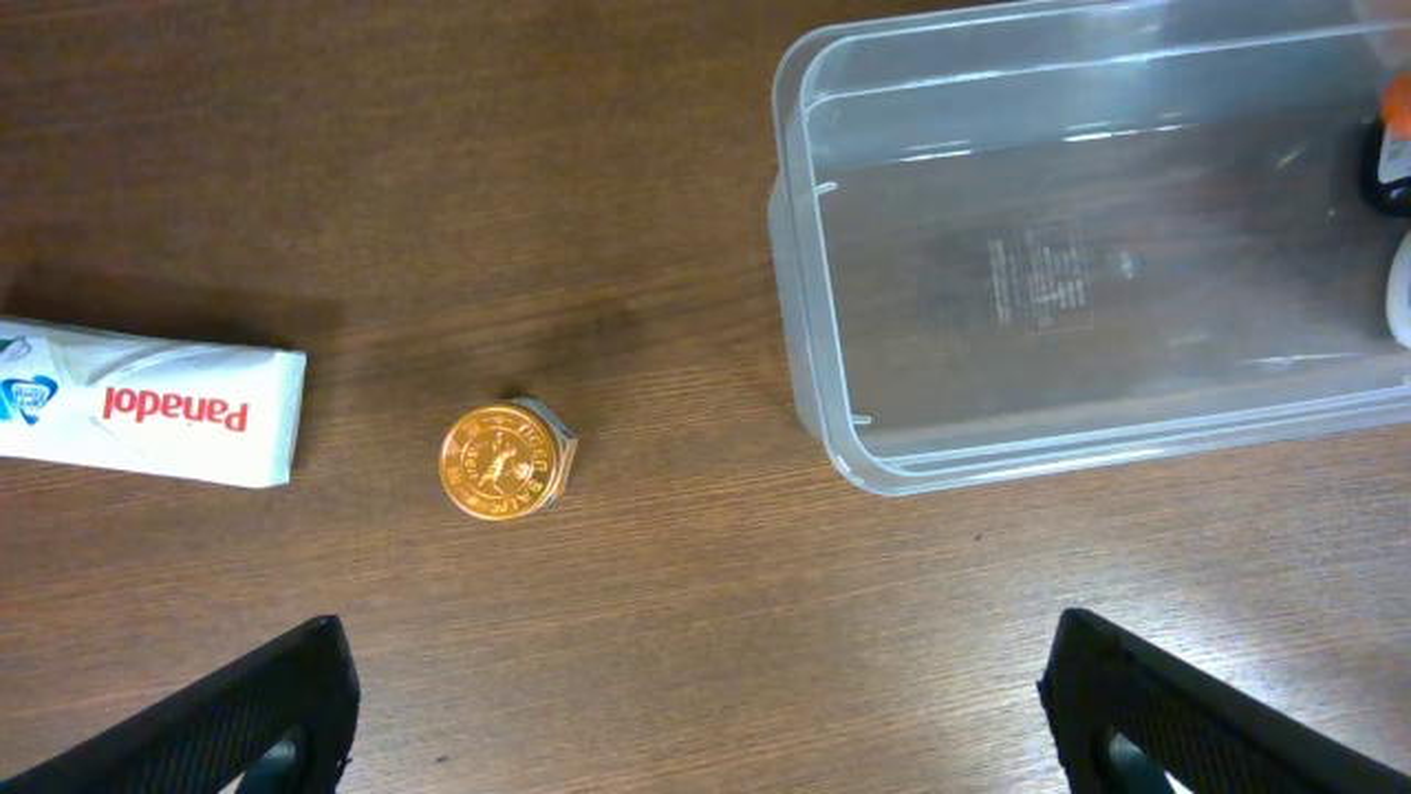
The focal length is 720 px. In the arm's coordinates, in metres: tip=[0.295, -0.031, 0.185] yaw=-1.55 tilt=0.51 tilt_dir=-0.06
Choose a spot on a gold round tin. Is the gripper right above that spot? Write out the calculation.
Gold round tin: at (508, 462)
Spot straight below the gripper: (684, 506)
Offset right in the image ≈ -0.059 m
Offset up in the image ≈ 0.019 m
Image right, in the arm's axes = (cos(yaw), sin(yaw)) = (cos(-1.55), sin(-1.55)) = (0.021, -1.000)
Image up, in the arm's axes = (-sin(yaw), cos(yaw)) = (1.000, 0.021)
Move = offset right · image right + offset up · image up = -0.059 · (0.021, -1.000) + 0.019 · (1.000, 0.021) = (0.018, 0.059) m
Goal = tip + move = (0.295, -0.031) + (0.018, 0.059) = (0.313, 0.028) m
Length of the move = √(0.018² + 0.059²) = 0.062 m
Lined up (within 0.02 m)? 0.062 ≥ 0.02, so no
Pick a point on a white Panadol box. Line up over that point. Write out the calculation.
White Panadol box: at (144, 406)
Spot straight below the gripper: (684, 506)
Offset right in the image ≈ -0.192 m
Offset up in the image ≈ 0.037 m
Image right, in the arm's axes = (cos(yaw), sin(yaw)) = (cos(-1.55), sin(-1.55)) = (0.021, -1.000)
Image up, in the arm's axes = (-sin(yaw), cos(yaw)) = (1.000, 0.021)
Move = offset right · image right + offset up · image up = -0.192 · (0.021, -1.000) + 0.037 · (1.000, 0.021) = (0.033, 0.193) m
Goal = tip + move = (0.295, -0.031) + (0.033, 0.193) = (0.328, 0.162) m
Length of the move = √(0.033² + 0.193²) = 0.196 m
Already lined up (within 0.02 m)? 0.196 ≥ 0.02, so no
